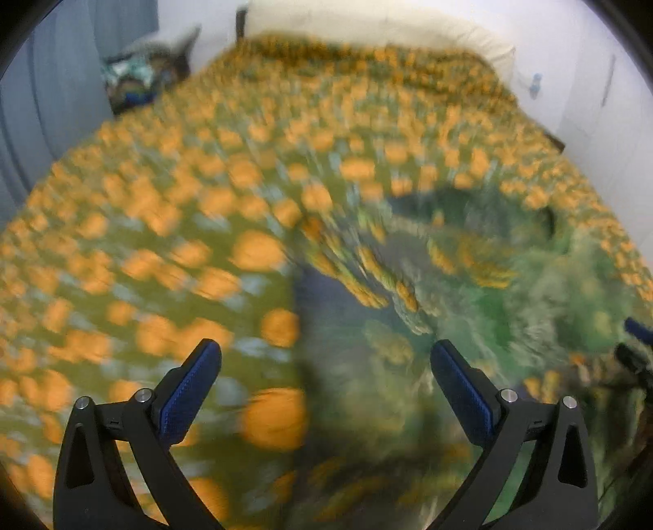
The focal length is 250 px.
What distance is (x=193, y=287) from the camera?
7.97 inches

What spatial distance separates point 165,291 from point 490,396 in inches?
9.53

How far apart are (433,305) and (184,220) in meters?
0.276

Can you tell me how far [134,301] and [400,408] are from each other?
0.806ft

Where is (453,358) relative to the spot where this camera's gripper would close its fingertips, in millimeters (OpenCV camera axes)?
(54, 2, -42)

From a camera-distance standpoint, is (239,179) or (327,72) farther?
(327,72)

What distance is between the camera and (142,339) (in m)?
0.166

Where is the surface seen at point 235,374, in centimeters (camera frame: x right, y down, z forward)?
(-6.3, 7.5, 16.2)

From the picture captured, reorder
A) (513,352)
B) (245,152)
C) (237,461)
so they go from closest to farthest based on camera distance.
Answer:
(237,461) → (513,352) → (245,152)

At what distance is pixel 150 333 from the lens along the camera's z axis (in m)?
0.171

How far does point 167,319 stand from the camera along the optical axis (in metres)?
0.181

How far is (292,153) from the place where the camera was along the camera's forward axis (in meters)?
0.346

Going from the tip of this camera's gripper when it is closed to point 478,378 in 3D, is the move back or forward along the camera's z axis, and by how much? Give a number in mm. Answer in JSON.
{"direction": "back", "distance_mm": 58}

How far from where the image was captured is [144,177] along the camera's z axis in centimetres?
30.8

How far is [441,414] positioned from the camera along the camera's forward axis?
148mm

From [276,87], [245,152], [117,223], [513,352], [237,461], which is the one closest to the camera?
[237,461]

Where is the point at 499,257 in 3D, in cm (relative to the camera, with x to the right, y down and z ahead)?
(19.4, -1.5, 22.4)

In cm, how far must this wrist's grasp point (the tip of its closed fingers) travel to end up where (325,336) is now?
5.6

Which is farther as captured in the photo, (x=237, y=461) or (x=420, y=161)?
(x=420, y=161)

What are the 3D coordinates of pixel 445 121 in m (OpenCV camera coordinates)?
(0.345, -0.417, 0.546)

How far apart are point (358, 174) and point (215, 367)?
0.296 m

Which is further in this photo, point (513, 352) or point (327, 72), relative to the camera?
point (327, 72)

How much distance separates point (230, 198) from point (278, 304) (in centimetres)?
15.7

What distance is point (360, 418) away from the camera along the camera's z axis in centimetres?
14.8

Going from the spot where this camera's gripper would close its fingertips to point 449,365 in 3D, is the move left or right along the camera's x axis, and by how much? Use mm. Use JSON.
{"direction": "right", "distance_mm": 52}

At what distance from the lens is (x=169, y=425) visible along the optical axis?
56mm

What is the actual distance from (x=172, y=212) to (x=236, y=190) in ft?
0.281
